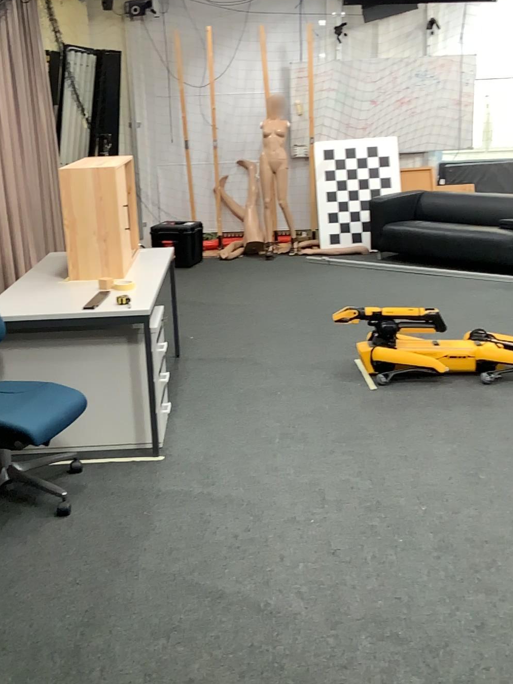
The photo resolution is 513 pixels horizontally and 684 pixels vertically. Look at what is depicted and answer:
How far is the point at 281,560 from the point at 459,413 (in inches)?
66.2

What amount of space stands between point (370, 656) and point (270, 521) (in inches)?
34.6

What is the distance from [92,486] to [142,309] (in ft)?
2.75

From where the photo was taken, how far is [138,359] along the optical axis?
3.80m

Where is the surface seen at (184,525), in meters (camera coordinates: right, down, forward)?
(-0.28, 0.72, 3.28)

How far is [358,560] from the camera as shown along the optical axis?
3.01 metres

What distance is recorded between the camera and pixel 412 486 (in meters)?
3.55

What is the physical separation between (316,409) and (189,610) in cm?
186

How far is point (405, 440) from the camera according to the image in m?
4.02

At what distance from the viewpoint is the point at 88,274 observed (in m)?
4.29

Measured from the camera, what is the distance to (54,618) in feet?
8.88

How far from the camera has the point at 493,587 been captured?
9.28 feet

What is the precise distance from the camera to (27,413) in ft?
11.0

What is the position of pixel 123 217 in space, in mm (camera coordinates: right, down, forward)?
(-727, -683, 4438)

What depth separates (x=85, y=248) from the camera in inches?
169

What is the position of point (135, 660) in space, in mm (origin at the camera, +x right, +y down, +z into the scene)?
(-364, 951, 2503)
